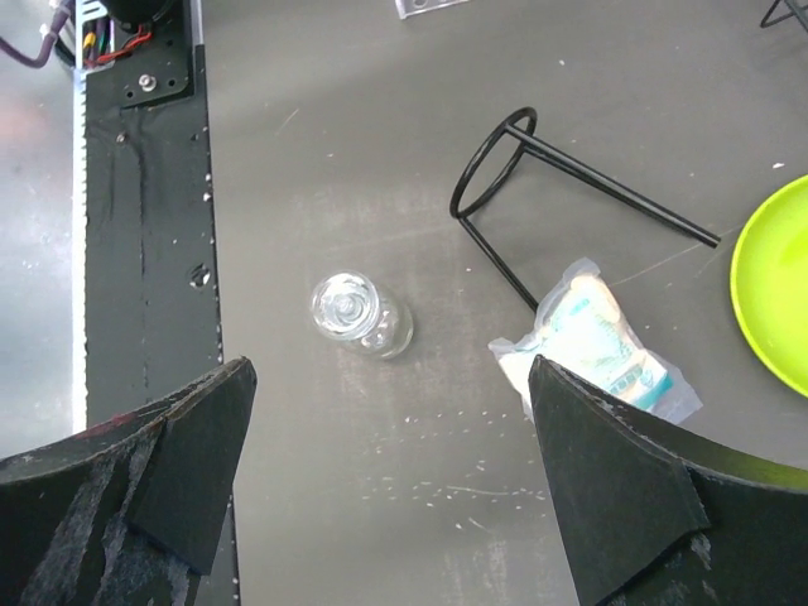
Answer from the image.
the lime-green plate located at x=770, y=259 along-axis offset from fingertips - 14 centimeters
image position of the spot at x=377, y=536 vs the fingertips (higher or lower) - lower
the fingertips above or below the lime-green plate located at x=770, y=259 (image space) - below
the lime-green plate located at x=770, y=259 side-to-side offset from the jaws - 23 centimeters to the right
